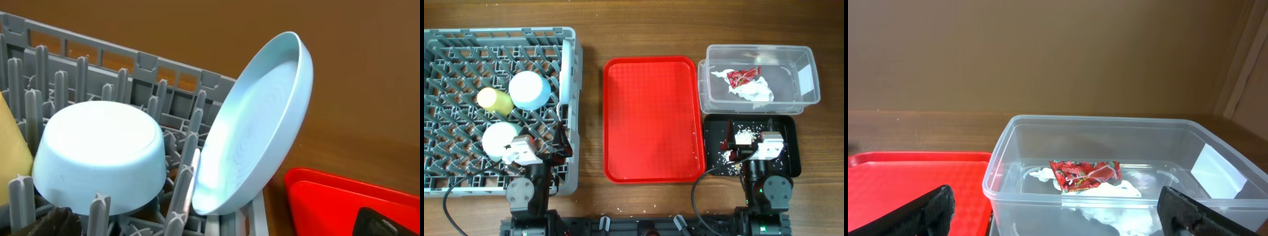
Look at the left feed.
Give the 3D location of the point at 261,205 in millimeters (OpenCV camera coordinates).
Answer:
(37, 63, 204)

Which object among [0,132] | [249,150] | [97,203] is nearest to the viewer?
[97,203]

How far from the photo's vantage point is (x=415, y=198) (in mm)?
430

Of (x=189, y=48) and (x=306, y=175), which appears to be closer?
(x=306, y=175)

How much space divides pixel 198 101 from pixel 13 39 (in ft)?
0.837

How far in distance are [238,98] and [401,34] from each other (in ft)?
1.402

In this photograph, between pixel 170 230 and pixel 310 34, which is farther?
pixel 310 34

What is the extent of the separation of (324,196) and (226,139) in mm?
189

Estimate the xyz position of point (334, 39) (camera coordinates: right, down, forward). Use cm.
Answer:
(24.5, -15.4, 55.5)

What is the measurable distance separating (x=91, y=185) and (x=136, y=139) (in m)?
0.050

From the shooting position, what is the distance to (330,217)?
36.6 centimetres

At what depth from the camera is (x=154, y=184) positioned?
253mm

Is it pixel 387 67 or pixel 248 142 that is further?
pixel 387 67

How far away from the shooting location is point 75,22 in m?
0.572

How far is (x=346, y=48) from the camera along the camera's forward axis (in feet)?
1.843

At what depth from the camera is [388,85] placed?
591mm

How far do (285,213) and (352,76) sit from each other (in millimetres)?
374

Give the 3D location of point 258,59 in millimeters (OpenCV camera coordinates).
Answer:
(51, -62, 300)

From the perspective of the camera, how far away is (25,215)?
195 mm

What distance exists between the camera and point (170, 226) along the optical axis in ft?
0.623

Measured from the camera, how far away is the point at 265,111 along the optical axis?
26.6 cm

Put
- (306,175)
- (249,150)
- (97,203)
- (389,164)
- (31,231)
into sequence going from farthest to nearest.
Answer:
1. (389,164)
2. (306,175)
3. (249,150)
4. (97,203)
5. (31,231)

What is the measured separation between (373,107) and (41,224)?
0.678 meters
